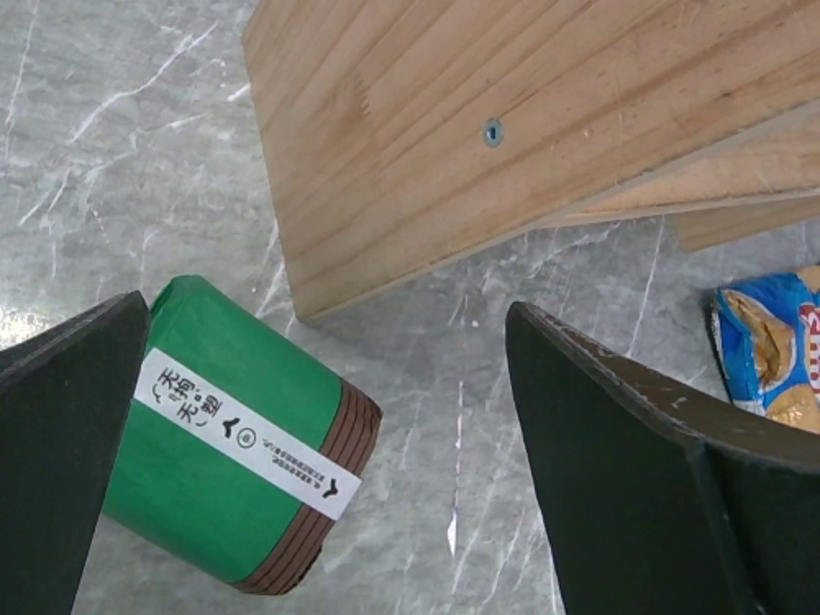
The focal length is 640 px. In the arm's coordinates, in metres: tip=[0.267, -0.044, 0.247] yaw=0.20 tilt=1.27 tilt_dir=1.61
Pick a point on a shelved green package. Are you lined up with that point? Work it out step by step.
Shelved green package: pixel (246, 445)
Spot straight below the gripper: (193, 376)
Gap right in the picture ≈ 0.024 m
Gap up in the picture ≈ -0.024 m
Picture right, in the arm's axes = (cos(yaw), sin(yaw)) = (cos(0.20), sin(0.20)) = (0.980, 0.199)
Picture up, in the arm's axes = (-sin(yaw), cos(yaw)) = (-0.199, 0.980)
Move = gap right × picture right + gap up × picture up = 0.024 × (0.980, 0.199) + (-0.024) × (-0.199, 0.980) = (0.028, -0.019) m
New position = tip + move = (0.267, -0.044) + (0.028, -0.019) = (0.295, -0.063) m
Length of the move = √(0.028² + (-0.019)²) = 0.034 m
Lined up (within 0.02 m)? 0.034 ≥ 0.02, so no
